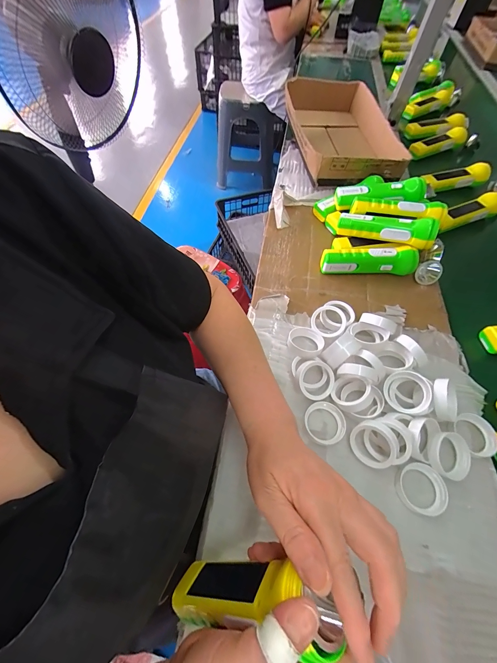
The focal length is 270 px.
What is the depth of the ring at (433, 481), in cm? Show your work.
Endpoints: (422, 463), (422, 515)
Physical size ≈ 6.1 cm
Size in the image = 515 - 463 = 52 px
Depth = focal length × physical size / size in the image = 270 × 6.1 / 52 = 31.7 cm
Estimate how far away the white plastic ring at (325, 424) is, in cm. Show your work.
Endpoints: (325, 401), (325, 446)
Physical size ≈ 5.9 cm
Size in the image = 446 - 401 = 45 px
Depth = focal length × physical size / size in the image = 270 × 5.9 / 45 = 35.4 cm
